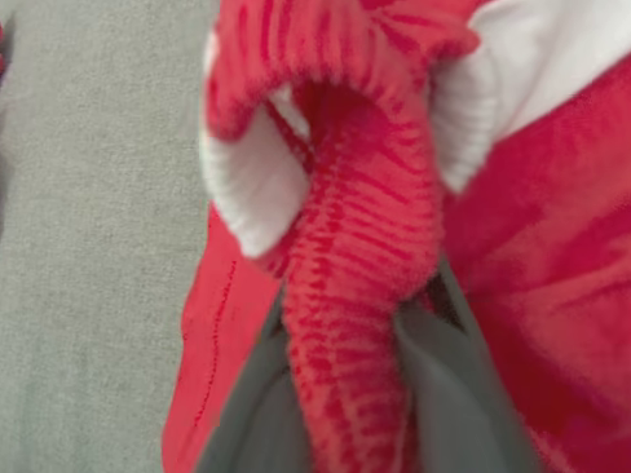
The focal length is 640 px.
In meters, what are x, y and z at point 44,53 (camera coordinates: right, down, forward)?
(-0.182, -0.123, 0.426)

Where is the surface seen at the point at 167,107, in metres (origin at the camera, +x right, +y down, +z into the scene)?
(-0.071, -0.062, 0.305)

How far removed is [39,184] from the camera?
1.253 ft

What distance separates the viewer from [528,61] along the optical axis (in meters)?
0.123

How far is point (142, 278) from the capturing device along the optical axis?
29.0 centimetres

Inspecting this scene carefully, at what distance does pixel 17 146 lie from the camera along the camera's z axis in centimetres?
41.7

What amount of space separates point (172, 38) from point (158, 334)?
0.482 feet

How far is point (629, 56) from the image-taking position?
12.7 cm

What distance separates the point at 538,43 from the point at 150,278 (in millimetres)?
209

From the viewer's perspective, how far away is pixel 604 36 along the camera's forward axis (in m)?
0.122

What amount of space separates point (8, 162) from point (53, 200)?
0.272ft

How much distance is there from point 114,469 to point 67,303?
9.0 cm

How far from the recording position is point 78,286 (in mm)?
327

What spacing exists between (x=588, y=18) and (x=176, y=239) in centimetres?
19.9

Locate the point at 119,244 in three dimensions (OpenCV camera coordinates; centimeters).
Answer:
(-9.3, 0.4, 30.9)

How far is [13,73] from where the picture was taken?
0.460m

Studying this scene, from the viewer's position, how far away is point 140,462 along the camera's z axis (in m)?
0.276
